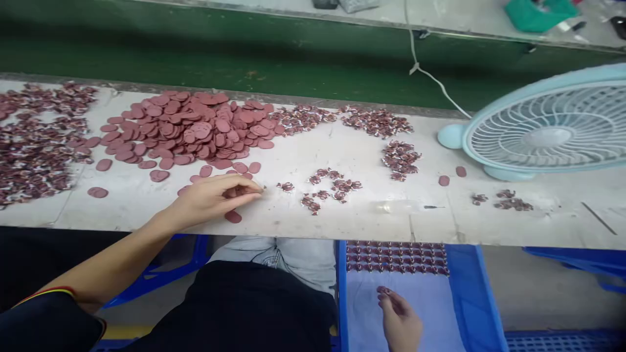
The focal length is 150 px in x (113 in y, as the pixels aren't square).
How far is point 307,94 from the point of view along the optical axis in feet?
1.30

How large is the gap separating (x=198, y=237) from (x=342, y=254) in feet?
2.75

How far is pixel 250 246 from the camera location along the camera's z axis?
40.5 centimetres

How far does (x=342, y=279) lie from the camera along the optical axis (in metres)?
0.42

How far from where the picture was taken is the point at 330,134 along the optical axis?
1.197 feet

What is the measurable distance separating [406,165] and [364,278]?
495mm

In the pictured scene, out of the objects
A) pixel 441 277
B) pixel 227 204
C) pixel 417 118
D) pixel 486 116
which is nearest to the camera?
pixel 227 204

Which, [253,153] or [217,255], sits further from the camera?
[217,255]

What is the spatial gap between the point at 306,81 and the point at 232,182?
415mm

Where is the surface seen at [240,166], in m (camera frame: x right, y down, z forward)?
(-0.147, -0.037, 0.329)

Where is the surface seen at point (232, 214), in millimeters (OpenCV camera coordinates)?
(-153, 93, 306)

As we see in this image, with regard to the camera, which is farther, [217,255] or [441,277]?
[441,277]

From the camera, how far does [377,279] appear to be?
1.639 ft

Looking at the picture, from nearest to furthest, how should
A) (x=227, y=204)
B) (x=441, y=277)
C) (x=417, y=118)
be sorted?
1. (x=227, y=204)
2. (x=417, y=118)
3. (x=441, y=277)

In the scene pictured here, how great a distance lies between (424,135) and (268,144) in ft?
1.25

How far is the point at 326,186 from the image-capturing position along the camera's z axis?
12.91 inches

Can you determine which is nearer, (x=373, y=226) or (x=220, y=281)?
(x=373, y=226)

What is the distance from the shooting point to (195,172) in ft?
1.06

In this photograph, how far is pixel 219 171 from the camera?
0.33 m

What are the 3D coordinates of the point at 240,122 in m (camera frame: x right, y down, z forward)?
(-0.144, -0.160, 0.324)

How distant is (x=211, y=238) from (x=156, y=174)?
29.55 inches

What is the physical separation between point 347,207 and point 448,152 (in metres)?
0.31

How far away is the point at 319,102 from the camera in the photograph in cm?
38.4
